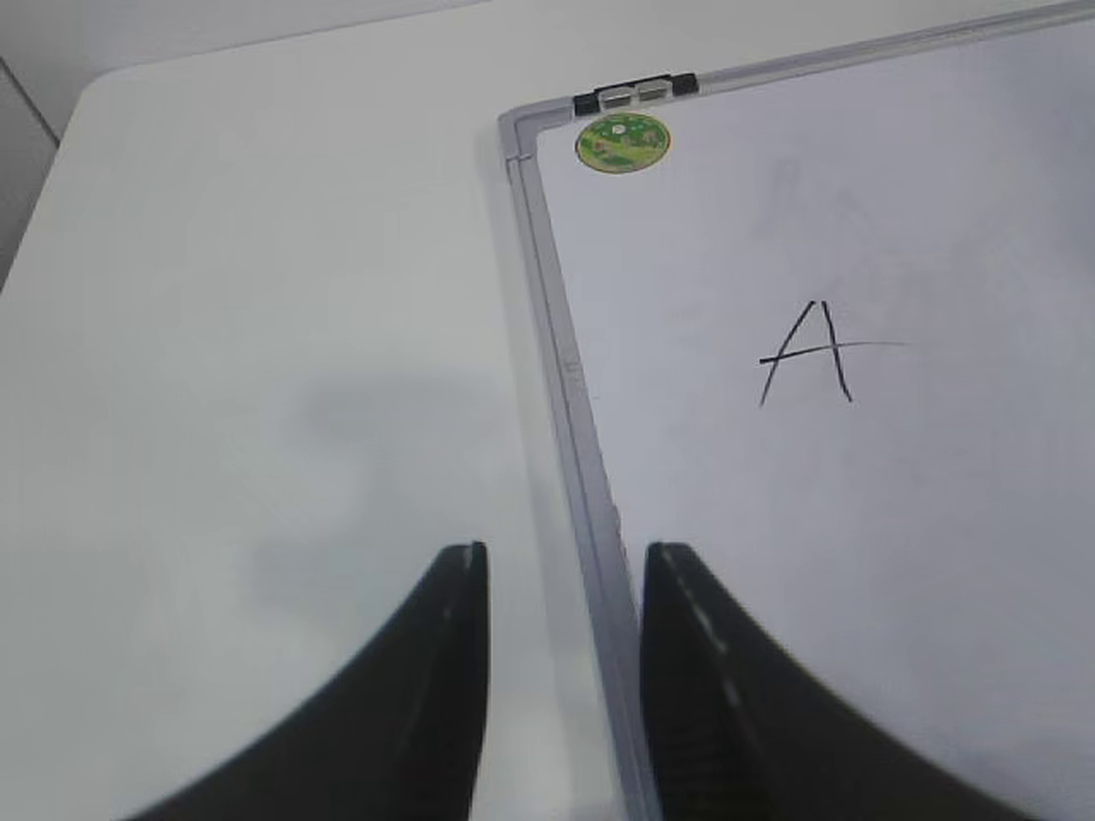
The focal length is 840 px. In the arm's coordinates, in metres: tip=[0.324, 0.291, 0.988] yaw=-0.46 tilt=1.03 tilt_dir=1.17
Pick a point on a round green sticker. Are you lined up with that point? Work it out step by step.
Round green sticker: pixel (620, 141)
Going straight down, the gripper lands: below the image
Error right in the image ≈ 0.020 m
Error up in the image ≈ 0.368 m
Image right, in the arm's axes = (cos(yaw), sin(yaw)) = (cos(-0.46), sin(-0.46)) = (0.896, -0.444)
Image up, in the arm's axes = (-sin(yaw), cos(yaw)) = (0.444, 0.896)
Move = error right × image right + error up × image up = 0.020 × (0.896, -0.444) + 0.368 × (0.444, 0.896) = (0.181, 0.321) m
Target = tip + move = (0.324, 0.291) + (0.181, 0.321) = (0.505, 0.612) m
Distance to move = √(0.181² + 0.321²) = 0.369 m
Lined up (within 0.02 m)? 0.369 ≥ 0.02, so no
